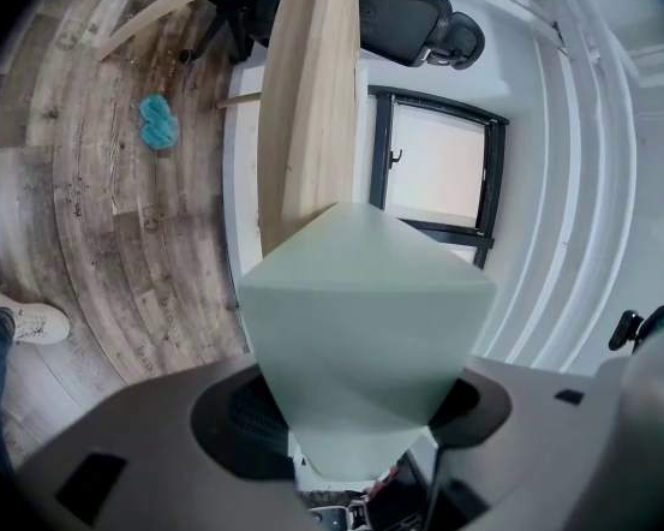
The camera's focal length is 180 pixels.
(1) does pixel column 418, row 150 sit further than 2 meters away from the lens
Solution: no
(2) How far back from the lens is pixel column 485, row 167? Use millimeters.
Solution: roughly 867 millimeters
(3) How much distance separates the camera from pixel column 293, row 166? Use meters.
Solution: roughly 0.126 meters
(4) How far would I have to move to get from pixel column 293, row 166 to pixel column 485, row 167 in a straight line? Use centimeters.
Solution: roughly 140.1 centimeters
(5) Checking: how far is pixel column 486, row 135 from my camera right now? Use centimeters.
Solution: roughly 78.6 centimeters
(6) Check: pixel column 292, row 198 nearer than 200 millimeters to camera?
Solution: yes
